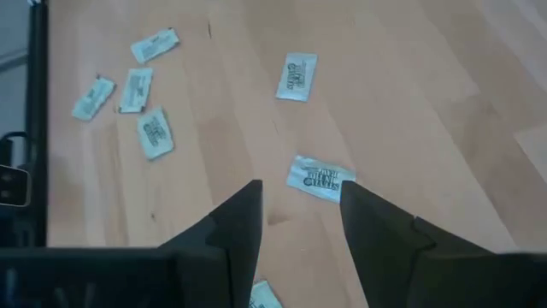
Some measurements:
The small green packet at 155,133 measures 3.4 cm across.
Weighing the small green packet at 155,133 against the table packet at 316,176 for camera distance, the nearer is the table packet.
